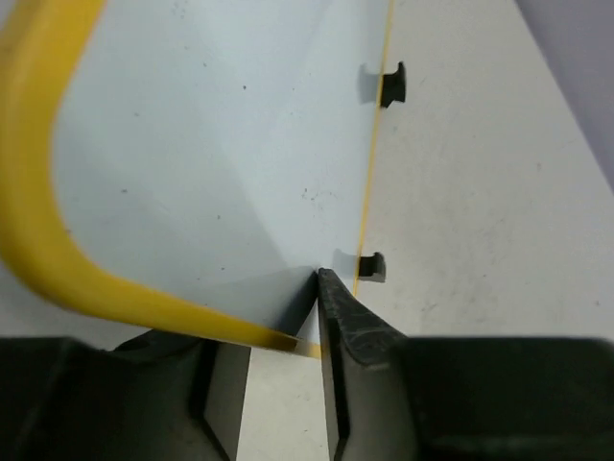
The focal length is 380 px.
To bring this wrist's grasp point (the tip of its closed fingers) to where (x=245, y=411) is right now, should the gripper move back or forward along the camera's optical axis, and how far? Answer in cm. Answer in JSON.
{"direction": "forward", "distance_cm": 5.3}

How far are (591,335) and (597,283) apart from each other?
0.260 ft

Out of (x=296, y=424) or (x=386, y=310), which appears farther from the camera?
(x=296, y=424)

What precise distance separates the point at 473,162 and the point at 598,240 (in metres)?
0.306

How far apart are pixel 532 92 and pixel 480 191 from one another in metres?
0.216

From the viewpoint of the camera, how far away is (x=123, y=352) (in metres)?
0.069

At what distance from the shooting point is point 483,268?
35.3 cm

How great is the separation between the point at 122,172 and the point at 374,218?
23.4 centimetres

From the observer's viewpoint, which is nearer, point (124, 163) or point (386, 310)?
point (124, 163)

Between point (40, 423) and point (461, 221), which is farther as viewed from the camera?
point (461, 221)

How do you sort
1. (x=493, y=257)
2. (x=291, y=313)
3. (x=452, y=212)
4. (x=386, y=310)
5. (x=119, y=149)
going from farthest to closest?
1. (x=493, y=257)
2. (x=452, y=212)
3. (x=291, y=313)
4. (x=386, y=310)
5. (x=119, y=149)

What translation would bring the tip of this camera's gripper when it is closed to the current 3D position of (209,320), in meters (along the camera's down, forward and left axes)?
(0.001, -0.072, 0.013)

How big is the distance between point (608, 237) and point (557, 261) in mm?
185

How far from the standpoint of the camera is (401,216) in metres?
0.299

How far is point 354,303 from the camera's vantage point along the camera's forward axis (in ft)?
0.350

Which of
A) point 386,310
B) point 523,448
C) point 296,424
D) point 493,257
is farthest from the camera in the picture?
point 493,257

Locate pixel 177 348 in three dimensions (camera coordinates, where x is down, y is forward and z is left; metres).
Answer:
(0.024, 0.079, 0.026)

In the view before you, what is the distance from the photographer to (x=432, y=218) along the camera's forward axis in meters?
0.322

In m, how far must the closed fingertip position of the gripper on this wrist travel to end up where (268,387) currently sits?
0.096

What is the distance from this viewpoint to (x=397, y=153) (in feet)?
1.013

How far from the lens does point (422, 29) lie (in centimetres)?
36.0

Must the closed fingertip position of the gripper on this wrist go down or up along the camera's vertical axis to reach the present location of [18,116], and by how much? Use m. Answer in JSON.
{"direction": "up", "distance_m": 0.031}

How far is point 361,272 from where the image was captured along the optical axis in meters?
0.233

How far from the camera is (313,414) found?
227mm

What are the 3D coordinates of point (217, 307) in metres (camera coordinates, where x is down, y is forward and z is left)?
(0.017, 0.085, 0.019)

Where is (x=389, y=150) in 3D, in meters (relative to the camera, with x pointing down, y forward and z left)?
(-0.068, 0.304, -0.073)

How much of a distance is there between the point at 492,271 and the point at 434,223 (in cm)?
9.4
